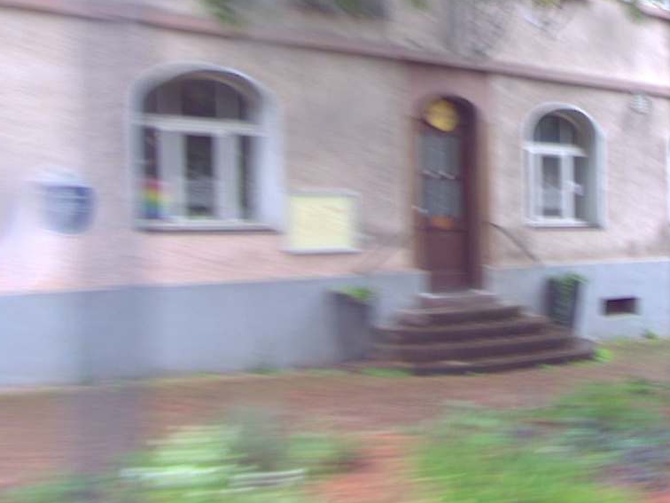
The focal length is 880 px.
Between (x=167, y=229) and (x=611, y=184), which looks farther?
(x=611, y=184)

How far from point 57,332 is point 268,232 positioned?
2.48 m

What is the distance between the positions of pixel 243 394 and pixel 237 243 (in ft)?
6.84

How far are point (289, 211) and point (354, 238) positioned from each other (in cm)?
91

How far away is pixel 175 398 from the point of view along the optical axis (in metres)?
7.99

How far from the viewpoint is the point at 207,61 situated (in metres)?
9.73

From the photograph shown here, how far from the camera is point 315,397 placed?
815 cm

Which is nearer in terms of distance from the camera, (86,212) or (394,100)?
(86,212)

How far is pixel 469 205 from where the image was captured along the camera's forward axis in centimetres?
1194

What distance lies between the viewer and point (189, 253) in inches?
379

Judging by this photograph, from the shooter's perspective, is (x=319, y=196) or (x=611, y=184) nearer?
(x=319, y=196)

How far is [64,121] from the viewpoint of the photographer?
8989mm

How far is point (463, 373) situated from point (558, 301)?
303 cm

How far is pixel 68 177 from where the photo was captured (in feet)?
29.6

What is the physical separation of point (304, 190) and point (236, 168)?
809mm

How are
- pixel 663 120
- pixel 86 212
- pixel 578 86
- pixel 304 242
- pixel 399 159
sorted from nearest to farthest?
pixel 86 212
pixel 304 242
pixel 399 159
pixel 578 86
pixel 663 120

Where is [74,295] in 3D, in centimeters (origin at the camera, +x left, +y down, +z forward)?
(248, 42, 894)

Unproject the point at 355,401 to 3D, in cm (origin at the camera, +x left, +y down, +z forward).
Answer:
(-20, 129, 793)

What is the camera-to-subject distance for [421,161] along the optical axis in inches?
454

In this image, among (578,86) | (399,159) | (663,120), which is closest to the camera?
(399,159)

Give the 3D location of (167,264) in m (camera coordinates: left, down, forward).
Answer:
(1.71, 0.13, 9.48)

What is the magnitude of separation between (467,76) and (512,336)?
3423mm

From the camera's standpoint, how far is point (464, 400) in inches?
314
